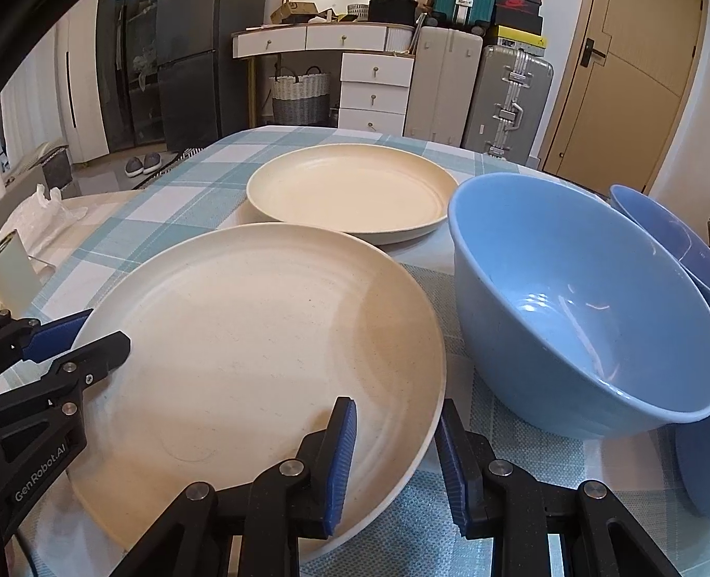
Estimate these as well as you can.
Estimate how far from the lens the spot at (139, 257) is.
Around 26.3 cm.
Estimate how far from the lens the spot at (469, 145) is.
Around 162.4 cm.
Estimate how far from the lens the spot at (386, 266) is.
Around 18.3 cm.
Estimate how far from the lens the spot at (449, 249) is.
Around 27.5 cm.
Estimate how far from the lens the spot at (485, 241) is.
Around 18.4 cm.
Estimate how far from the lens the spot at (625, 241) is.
Around 16.4 cm.
